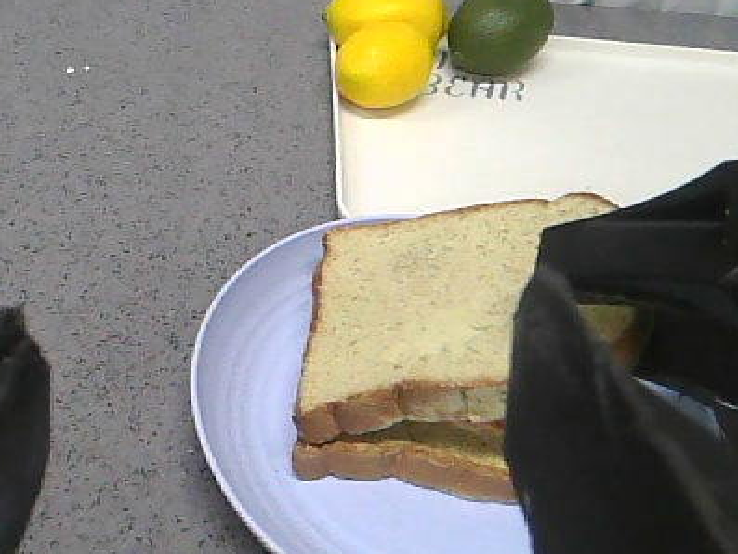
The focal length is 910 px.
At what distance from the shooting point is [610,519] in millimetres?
93

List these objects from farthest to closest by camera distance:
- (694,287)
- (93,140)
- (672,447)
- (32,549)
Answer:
(93,140) → (32,549) → (694,287) → (672,447)

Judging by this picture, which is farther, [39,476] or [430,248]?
[430,248]

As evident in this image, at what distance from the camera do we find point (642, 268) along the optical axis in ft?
1.007

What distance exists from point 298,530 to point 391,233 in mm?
139

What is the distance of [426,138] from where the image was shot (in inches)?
23.38

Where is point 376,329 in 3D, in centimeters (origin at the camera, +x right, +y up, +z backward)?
(0.3, -2.2, -39.0)

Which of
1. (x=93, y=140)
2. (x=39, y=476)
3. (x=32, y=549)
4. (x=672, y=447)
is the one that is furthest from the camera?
(x=93, y=140)

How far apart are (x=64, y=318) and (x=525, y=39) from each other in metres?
0.375

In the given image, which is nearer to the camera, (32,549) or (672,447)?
(672,447)

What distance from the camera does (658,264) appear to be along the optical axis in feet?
0.997

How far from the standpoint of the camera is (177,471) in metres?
0.381

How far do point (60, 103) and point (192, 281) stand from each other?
18.7 cm

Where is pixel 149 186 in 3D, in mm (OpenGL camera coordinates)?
(-126, 51, -515)

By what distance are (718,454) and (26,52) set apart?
60.9cm

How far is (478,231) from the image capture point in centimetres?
42.3

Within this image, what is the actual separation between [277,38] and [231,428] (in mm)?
373

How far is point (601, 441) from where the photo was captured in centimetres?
9.5

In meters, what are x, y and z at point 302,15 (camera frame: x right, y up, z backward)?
(-0.052, 0.207, -0.705)

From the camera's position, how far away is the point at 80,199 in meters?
0.498

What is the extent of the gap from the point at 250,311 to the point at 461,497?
12.5 centimetres

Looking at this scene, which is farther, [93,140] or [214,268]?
[93,140]

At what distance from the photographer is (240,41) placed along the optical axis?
65.8 cm
